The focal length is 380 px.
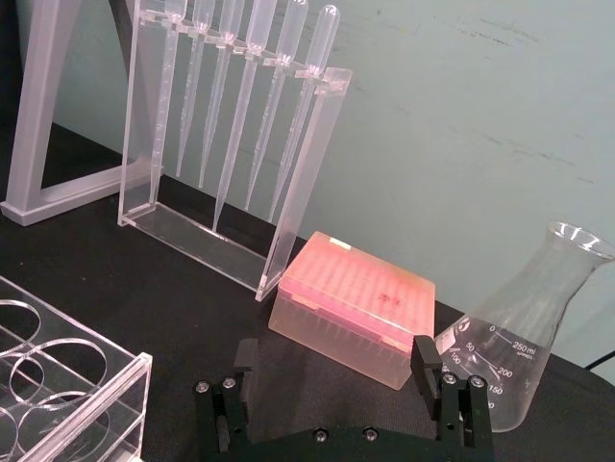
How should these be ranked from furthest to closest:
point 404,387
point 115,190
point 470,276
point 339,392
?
point 470,276 → point 115,190 → point 404,387 → point 339,392

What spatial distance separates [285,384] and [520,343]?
0.545ft

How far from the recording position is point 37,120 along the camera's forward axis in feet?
0.940

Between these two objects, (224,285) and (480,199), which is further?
(480,199)

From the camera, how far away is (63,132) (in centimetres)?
47.1

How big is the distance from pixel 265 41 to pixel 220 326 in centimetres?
20.9

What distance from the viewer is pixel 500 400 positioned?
27.5 cm

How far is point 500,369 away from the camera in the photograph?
10.62 inches

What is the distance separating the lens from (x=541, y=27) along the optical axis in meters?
0.505

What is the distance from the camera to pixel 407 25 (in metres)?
0.552

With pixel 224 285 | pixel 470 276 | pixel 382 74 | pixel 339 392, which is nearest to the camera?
pixel 339 392

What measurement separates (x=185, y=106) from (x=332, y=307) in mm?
195

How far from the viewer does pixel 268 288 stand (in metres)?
0.329

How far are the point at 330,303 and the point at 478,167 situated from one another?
0.444m

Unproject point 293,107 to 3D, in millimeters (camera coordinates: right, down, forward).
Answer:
(-23, -218, 663)

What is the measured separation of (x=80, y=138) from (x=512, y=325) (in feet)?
1.668

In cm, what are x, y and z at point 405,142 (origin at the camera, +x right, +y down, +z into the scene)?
(16.4, -14.7, 62.5)

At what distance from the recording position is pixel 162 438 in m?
0.211

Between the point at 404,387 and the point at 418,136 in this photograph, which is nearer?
the point at 404,387

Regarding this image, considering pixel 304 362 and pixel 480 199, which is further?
pixel 480 199

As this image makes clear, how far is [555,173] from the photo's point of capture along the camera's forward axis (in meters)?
0.575

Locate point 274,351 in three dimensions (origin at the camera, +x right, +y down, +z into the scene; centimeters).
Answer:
(-2.4, 9.0, 28.4)

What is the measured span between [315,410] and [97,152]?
0.391m
